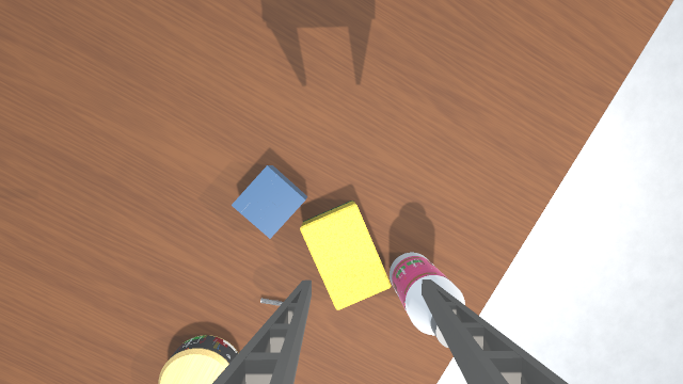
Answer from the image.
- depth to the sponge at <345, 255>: 0.33m.
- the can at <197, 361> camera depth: 0.34m.
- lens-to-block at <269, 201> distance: 0.33m.
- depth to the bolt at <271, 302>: 0.36m.
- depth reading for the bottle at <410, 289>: 0.29m.
